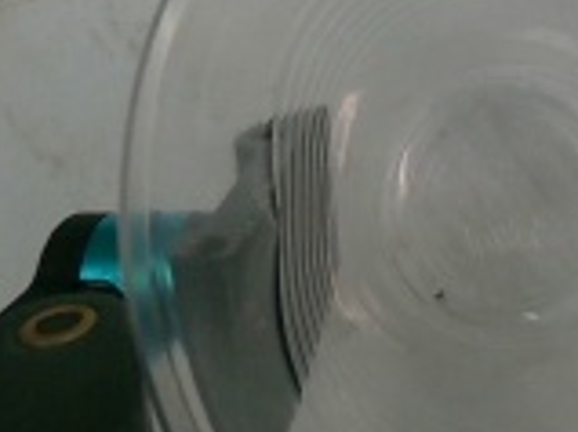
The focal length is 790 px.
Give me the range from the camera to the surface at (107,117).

167 mm

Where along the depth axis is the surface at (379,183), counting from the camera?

150 mm

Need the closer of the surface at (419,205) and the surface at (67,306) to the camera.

the surface at (67,306)

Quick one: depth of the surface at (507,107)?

149 mm

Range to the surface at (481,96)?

150 mm

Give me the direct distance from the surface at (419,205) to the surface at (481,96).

25 mm

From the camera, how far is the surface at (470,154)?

148 mm

